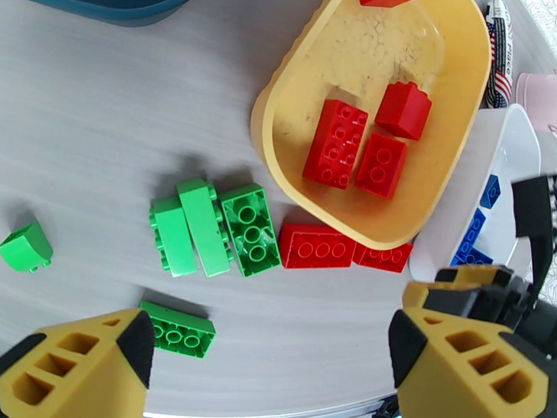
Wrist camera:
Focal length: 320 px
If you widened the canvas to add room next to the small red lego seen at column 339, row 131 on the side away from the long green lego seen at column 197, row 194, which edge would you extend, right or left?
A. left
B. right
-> B.
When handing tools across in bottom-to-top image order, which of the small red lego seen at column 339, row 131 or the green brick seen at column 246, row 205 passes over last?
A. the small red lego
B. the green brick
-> A.
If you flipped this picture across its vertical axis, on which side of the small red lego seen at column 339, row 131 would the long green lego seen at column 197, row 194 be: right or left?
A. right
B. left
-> A.
